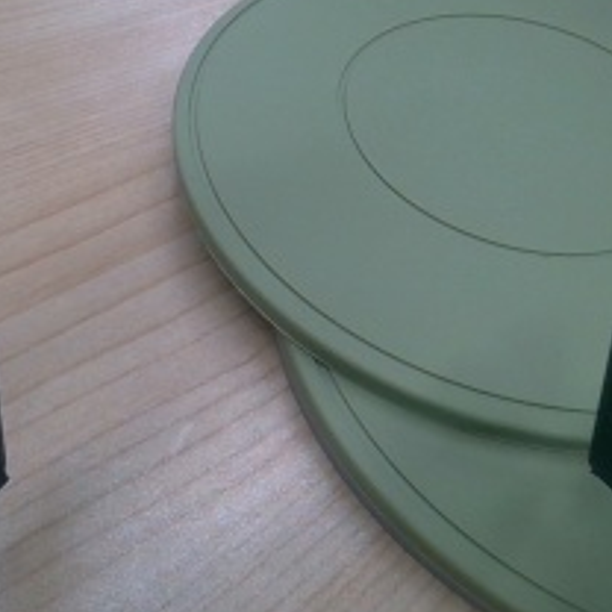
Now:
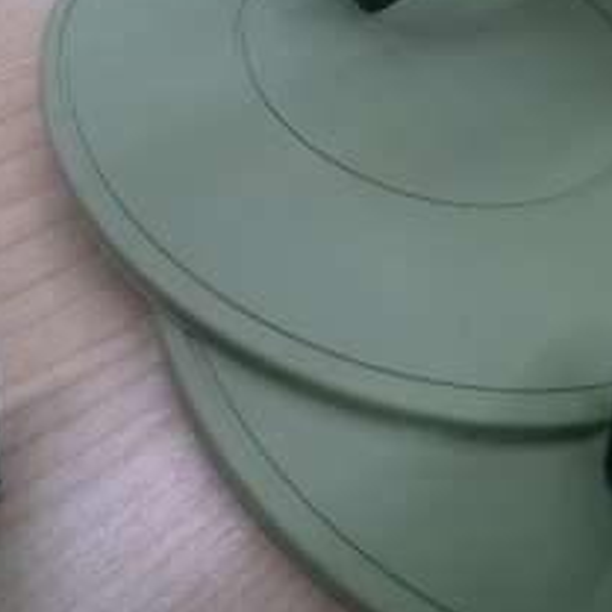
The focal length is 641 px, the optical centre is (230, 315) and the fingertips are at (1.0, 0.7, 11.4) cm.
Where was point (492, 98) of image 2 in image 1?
[563, 158]
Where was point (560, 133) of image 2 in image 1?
out of view
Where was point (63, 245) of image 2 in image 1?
[197, 285]
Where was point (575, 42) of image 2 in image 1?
out of view
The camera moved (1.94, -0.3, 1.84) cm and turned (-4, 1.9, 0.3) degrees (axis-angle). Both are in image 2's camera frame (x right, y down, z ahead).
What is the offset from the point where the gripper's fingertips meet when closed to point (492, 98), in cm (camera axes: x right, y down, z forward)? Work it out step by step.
Same point in image 1: (563, 158)
Lens distortion: small
With the camera's turn undone = (563, 158) rotated by (4, -1.9, -0.3) degrees = (542, 111)
Disparity in x = 542 - 492 = 50 px
Pixels from centre = 542 - 230 = 312 px
Depth = (focal length × move right - pixels from centre × move ahead) / disparity = (641 × 1.94 - 312 × 1.84) / 50 = (1243.54 - 574.08) / 50 = 669.46 / 50 = 13.4 cm
Right of the camera = (x - centre x) × depth / focal length = (492 - 230) × 13.4 / 641 = 5.5 cm
Down from the camera = (y - centre y) × depth / focal length = (98 - 315) × 13.4 / 641 = -4.5 cm
From the fingertips = (right, down, depth) - fingertips = (5.5, -4.5, 13.4) - (1.0, 0.7, 11.4) = (4.5, -5.2, 2.0) cm
Between the fingers? no
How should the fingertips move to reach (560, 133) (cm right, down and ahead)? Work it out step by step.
Same point in image 1: out of view, so can't triangulate
Estimated depth ≈ 12.4 cm
Right of the camera = (x - centre x) × depth / focal length = (560 - 230) × 12.4 / 641 = 6.4 cm
Down from the camera = (y - centre y) × depth / focal length = (133 - 315) × 12.4 / 641 = -3.5 cm
From the fingertips = (right, down, depth) - fingertips = (6.4, -3.5, 12.4) - (1.0, 0.7, 11.4) = (5.4, -4.2, 1.0) cm
Between the fingers? no
